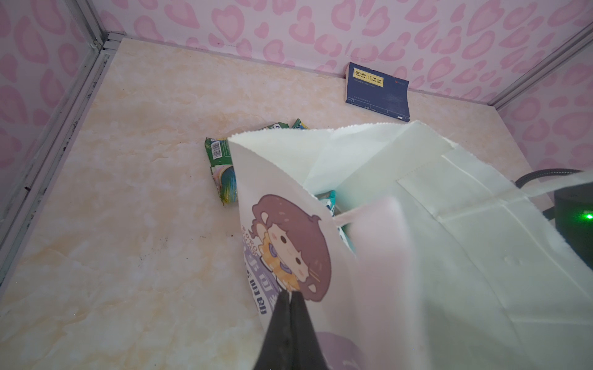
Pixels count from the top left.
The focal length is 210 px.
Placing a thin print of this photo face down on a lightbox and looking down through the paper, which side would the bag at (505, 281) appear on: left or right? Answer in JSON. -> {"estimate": "left"}
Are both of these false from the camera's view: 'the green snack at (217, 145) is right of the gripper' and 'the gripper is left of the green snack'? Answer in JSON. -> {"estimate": "yes"}
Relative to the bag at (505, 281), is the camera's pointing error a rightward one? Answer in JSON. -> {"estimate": "no"}
